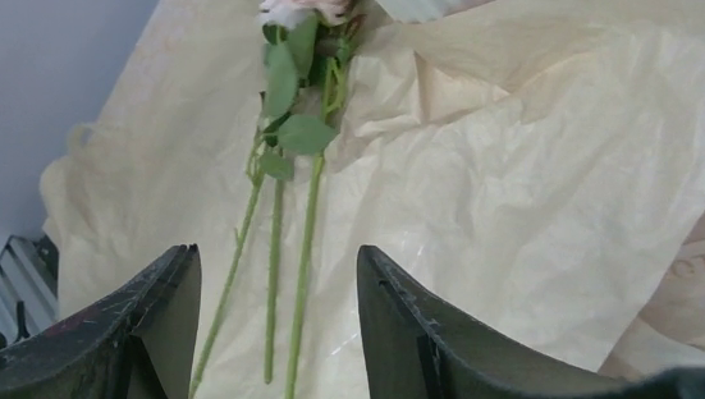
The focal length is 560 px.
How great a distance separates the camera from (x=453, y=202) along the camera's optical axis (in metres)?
0.332

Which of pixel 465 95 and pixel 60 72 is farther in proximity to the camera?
pixel 60 72

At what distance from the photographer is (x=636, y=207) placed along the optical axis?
0.883 ft

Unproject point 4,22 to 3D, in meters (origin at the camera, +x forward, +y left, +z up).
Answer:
(0.607, 0.415, 0.212)

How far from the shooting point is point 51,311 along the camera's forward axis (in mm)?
587

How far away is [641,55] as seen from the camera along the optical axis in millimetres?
281

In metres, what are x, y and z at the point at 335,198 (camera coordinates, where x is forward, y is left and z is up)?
(0.394, 0.013, 0.001)

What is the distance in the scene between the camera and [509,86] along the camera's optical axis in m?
0.349

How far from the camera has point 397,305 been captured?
102mm

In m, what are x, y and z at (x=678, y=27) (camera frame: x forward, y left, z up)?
(0.263, -0.146, 0.078)

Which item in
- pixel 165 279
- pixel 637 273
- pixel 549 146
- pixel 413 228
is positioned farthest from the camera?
pixel 413 228

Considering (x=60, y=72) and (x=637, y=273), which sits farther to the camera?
(x=60, y=72)

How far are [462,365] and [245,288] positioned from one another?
1.259 ft

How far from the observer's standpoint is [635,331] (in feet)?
0.904

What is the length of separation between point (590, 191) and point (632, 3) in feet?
0.301

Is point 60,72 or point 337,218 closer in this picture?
point 337,218

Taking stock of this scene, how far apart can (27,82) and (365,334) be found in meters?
0.683

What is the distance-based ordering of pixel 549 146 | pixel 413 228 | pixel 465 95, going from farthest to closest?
pixel 465 95
pixel 413 228
pixel 549 146

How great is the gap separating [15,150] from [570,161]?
66.3cm

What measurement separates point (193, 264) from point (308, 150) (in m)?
0.302

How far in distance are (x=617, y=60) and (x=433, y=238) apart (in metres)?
0.133

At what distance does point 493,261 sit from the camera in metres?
0.308

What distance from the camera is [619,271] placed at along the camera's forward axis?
0.879 ft
